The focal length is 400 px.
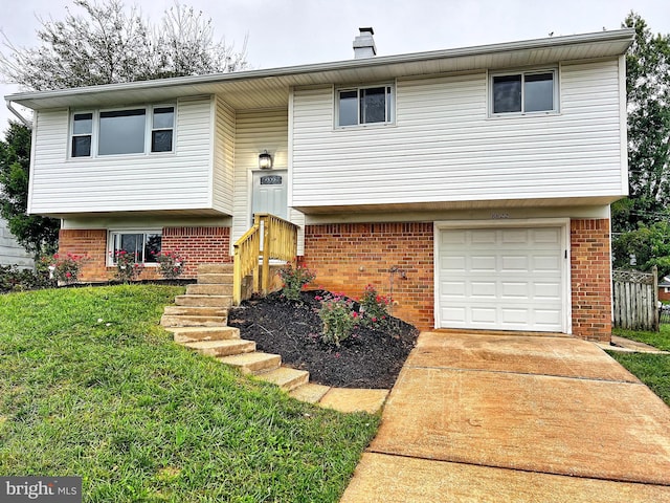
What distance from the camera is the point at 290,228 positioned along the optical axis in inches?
321

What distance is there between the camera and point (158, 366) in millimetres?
3770

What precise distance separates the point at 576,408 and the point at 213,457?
10.9ft

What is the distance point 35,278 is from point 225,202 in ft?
14.7

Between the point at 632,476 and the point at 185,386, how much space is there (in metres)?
3.41

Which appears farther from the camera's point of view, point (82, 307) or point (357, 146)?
point (357, 146)

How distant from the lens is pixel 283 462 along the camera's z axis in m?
2.60

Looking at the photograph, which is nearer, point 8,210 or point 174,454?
point 174,454

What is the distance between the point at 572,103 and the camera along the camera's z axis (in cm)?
684

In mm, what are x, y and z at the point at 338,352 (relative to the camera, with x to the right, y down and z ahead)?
(48, 1326, 5207)

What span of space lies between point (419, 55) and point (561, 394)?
5.78 m

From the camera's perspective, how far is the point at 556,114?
22.6 feet

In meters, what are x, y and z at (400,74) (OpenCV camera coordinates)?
(1.24, -3.35, 7.54)

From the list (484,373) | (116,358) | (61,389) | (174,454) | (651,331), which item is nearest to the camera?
(174,454)

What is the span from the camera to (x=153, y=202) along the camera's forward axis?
853 centimetres

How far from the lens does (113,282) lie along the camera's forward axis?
8211 millimetres

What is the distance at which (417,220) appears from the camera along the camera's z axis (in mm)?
8172

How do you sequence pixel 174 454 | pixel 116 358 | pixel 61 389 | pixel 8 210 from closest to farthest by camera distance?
pixel 174 454 → pixel 61 389 → pixel 116 358 → pixel 8 210

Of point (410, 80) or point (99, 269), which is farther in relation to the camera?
point (99, 269)

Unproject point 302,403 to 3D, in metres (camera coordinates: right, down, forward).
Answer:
(-0.30, 1.39, 3.62)

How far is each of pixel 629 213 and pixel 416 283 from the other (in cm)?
1463

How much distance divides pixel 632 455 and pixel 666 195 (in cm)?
1889

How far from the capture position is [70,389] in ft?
10.7
